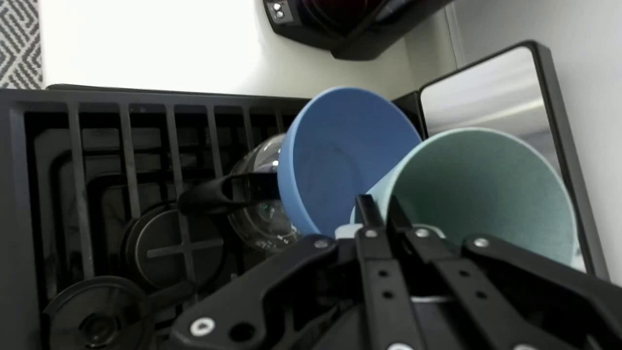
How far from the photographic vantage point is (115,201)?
0.45m

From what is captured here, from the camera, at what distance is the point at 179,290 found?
1.341ft

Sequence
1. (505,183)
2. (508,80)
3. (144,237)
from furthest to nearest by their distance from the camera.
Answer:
(508,80) → (144,237) → (505,183)

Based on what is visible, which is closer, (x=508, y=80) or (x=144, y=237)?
(x=144, y=237)

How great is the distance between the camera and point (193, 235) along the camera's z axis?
46.1cm

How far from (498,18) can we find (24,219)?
843 millimetres

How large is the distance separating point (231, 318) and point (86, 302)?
1.169ft

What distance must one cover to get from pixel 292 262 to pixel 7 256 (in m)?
0.39

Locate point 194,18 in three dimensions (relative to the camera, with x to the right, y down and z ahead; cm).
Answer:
(-18.0, -24.1, 54.0)

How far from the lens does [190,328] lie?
0.08m

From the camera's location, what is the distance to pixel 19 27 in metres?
1.23

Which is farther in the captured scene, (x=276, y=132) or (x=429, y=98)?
(x=429, y=98)

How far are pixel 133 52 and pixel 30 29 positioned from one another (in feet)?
3.67

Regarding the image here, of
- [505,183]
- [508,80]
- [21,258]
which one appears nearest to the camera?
[505,183]

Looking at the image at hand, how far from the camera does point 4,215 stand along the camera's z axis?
355mm

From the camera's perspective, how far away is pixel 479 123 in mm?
580

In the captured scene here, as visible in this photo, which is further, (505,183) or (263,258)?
(263,258)

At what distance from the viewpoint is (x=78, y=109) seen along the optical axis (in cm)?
40.5

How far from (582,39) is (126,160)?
0.72 metres

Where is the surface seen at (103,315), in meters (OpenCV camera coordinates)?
(-0.215, 0.141, 0.366)

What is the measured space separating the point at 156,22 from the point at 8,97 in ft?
0.71

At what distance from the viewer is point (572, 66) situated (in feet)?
2.00

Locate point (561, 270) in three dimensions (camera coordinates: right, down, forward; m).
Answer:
(0.073, 0.027, 0.105)
